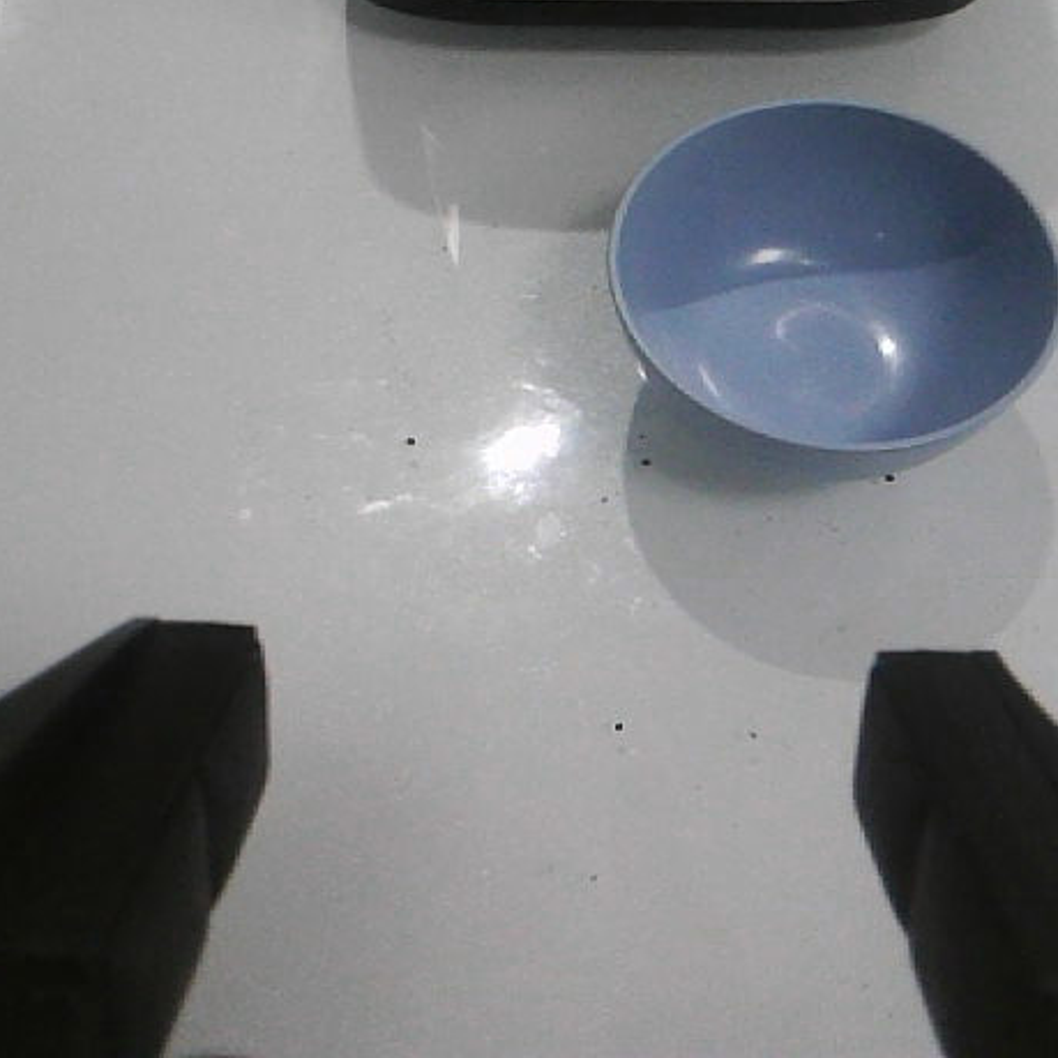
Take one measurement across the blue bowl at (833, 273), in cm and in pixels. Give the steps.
Physical span ≈ 13.4 cm
Opposite edges: (622, 200), (1050, 353)
Span in the image = √((1050 - 622)² + (353 - 200)²) = 455 px
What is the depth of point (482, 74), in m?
0.465
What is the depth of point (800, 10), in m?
0.443
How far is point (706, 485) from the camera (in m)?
0.366
